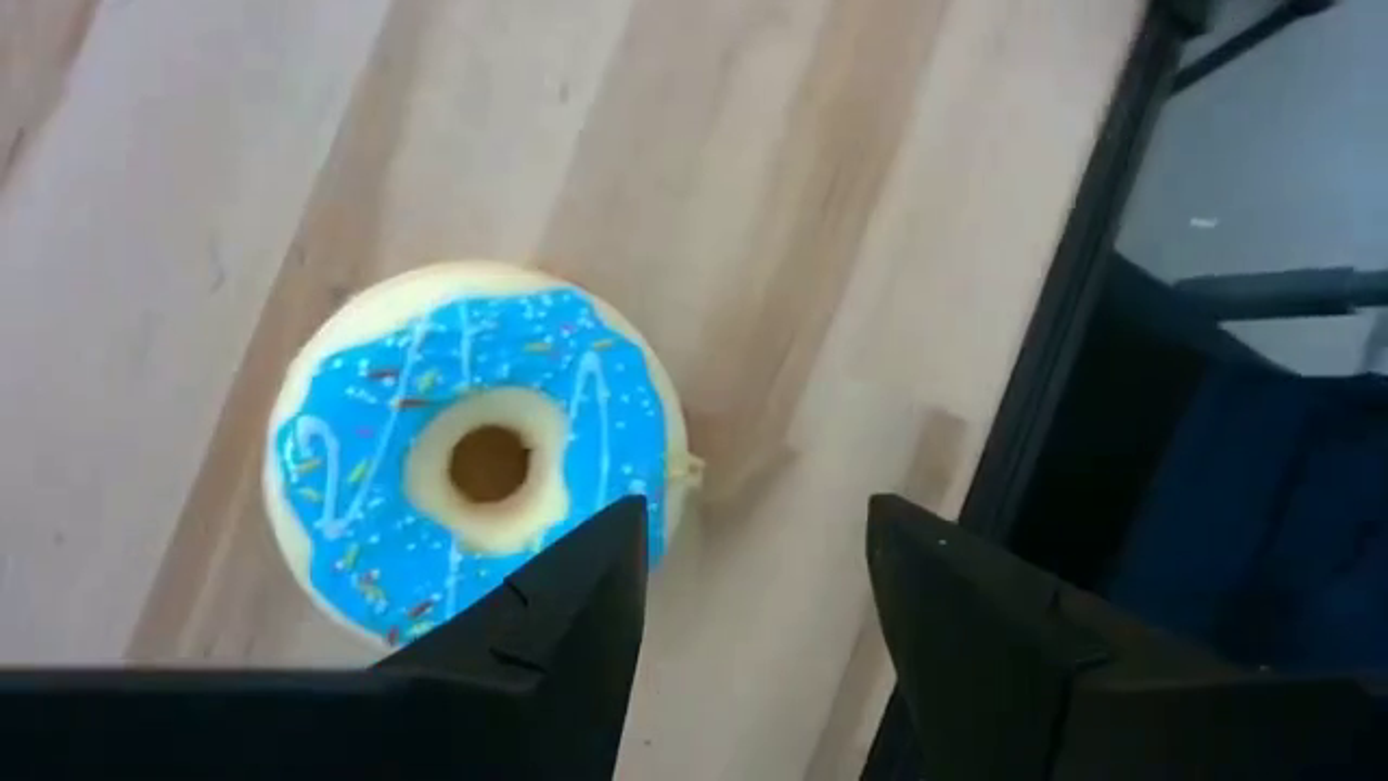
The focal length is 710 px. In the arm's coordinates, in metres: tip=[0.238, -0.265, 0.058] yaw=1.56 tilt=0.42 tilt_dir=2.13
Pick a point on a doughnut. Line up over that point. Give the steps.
Doughnut: at (473, 415)
Spot straight below the gripper: (687, 470)
Error right in the image ~ -0.040 m
Error up in the image ~ 0.014 m
Image right, in the arm's axes = (cos(yaw), sin(yaw)) = (cos(1.56), sin(1.56)) = (0.011, 1.000)
Image up, in the arm's axes = (-sin(yaw), cos(yaw)) = (-1.000, 0.011)
Move = error right * image right + error up * image up = -0.040 * (0.011, 1.000) + 0.014 * (-1.000, 0.011) = (-0.014, -0.040) m
New position = tip + move = (0.238, -0.265) + (-0.014, -0.040) = (0.224, -0.305) m
Distance to move = sqrt((-0.014)**2 + (-0.040)**2) = 0.042 m
Lined up before moving (within 0.02 m)? 0.042 >= 0.02, so no
